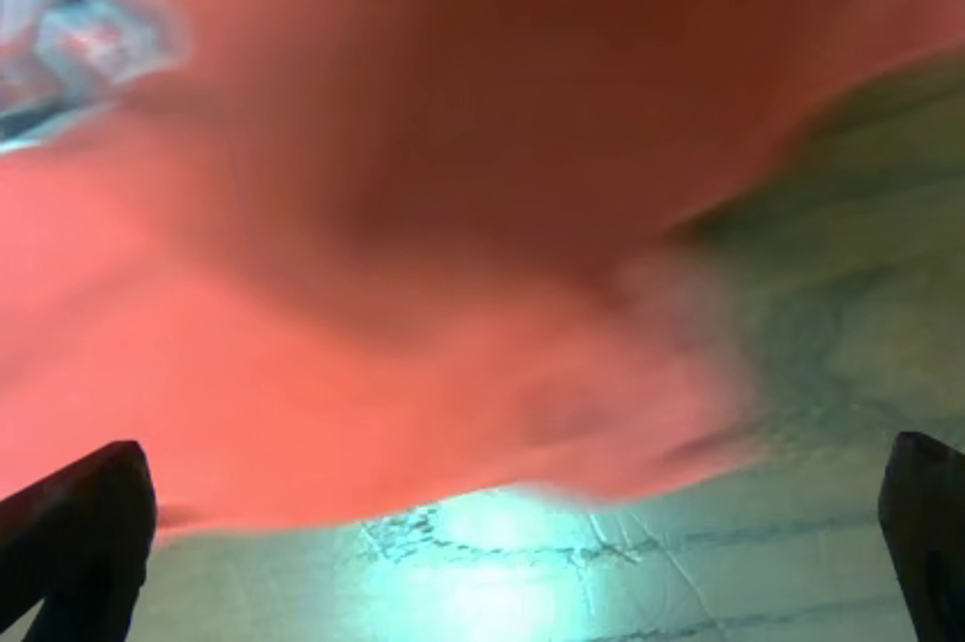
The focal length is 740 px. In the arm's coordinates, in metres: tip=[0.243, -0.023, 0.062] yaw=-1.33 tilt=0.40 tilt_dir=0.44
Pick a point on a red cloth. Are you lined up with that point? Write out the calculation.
Red cloth: pixel (316, 277)
Spot straight below the gripper: (538, 367)
Gap right in the picture ≈ -0.052 m
Gap up in the picture ≈ 0.019 m
Picture right, in the arm's axes = (cos(yaw), sin(yaw)) = (cos(-1.33), sin(-1.33)) = (0.238, -0.971)
Picture up, in the arm's axes = (-sin(yaw), cos(yaw)) = (0.971, 0.238)
Move = gap right * picture right + gap up * picture up = -0.052 * (0.238, -0.971) + 0.019 * (0.971, 0.238) = (0.006, 0.055) m
Target = tip + move = (0.243, -0.023) + (0.006, 0.055) = (0.249, 0.032) m
Distance to move = sqrt(0.006^2 + 0.055^2) = 0.055 m
Lined up (within 0.02 m)? 0.055 >= 0.02, so no
